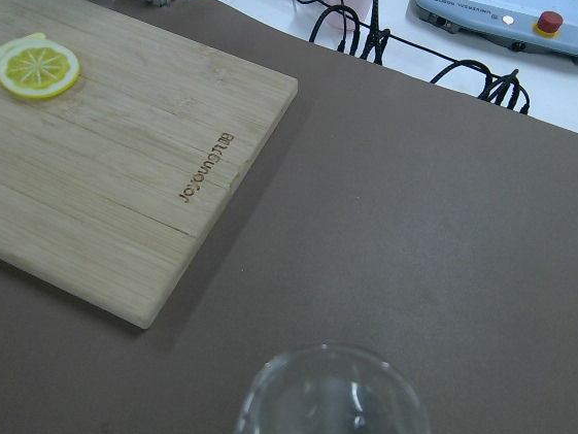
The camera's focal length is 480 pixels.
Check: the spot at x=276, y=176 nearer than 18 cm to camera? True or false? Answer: false
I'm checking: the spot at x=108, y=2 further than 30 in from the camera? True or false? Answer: false
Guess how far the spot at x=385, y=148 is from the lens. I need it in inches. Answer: roughly 16 in
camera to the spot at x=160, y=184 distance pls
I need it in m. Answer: roughly 0.34 m
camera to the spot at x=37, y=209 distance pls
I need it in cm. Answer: roughly 32 cm
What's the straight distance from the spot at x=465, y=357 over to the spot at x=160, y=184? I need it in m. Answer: roughly 0.24 m
